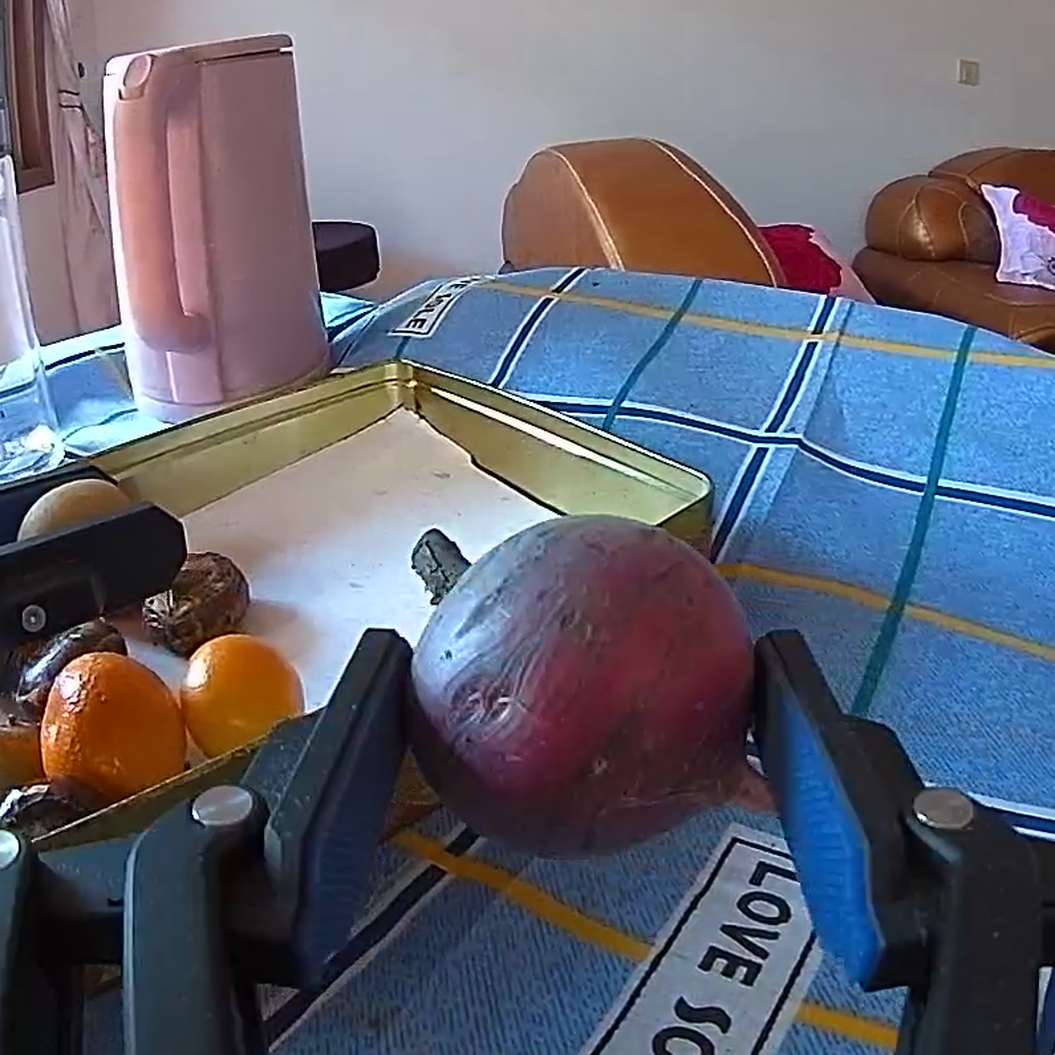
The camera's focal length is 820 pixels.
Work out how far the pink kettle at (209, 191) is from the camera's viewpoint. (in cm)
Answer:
40.3 centimeters
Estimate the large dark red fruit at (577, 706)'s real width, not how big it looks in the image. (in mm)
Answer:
45 millimeters
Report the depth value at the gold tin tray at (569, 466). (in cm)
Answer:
32.4 centimeters
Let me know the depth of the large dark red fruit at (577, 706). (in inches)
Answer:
3.7 inches
